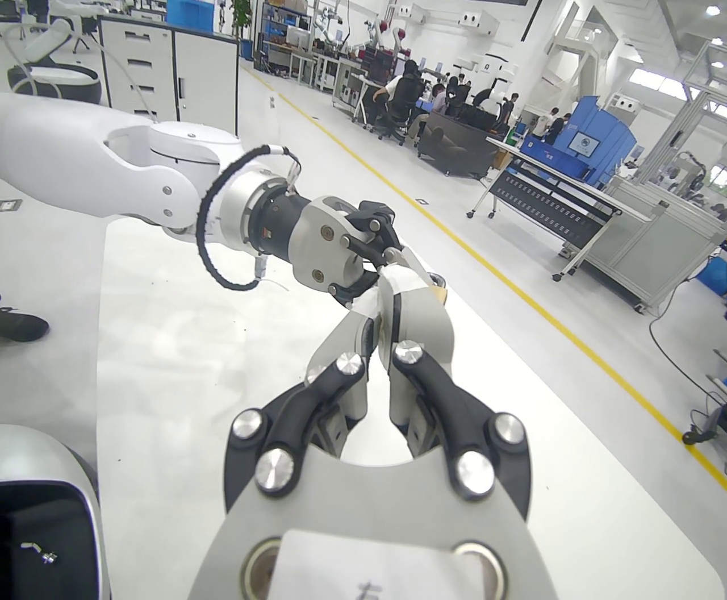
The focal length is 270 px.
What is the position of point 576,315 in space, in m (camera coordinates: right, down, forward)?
(1.600, 0.221, 1.979)

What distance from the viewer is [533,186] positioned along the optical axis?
2.434 metres

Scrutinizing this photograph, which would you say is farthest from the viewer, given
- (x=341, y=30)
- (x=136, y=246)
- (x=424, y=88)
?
(x=341, y=30)

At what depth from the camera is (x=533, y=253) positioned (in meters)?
2.647

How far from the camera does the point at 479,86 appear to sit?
12.409 feet

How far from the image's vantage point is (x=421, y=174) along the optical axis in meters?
3.733

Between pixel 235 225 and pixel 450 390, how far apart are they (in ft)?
0.694

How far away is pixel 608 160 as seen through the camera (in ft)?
14.663

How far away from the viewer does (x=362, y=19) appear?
17.832 ft

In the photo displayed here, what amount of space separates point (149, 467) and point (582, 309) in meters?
2.649

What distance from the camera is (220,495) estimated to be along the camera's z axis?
0.255m

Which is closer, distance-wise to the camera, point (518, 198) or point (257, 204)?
point (257, 204)

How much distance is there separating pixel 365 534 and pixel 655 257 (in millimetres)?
3260

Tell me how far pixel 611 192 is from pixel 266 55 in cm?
637.1

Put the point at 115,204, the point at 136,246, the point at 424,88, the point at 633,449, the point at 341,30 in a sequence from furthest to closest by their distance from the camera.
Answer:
the point at 341,30, the point at 424,88, the point at 633,449, the point at 136,246, the point at 115,204

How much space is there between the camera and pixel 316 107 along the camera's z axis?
4897mm

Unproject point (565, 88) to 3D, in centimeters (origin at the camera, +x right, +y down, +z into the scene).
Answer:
(398.1, -389.8, 503.0)

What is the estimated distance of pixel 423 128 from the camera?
4.594 meters

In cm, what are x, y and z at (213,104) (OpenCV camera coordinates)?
(-119.2, -143.2, 205.1)

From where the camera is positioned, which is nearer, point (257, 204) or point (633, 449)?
point (257, 204)

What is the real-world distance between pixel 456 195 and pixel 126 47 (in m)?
3.347

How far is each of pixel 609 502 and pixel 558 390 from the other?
1.258 meters

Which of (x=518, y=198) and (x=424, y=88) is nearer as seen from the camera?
(x=518, y=198)
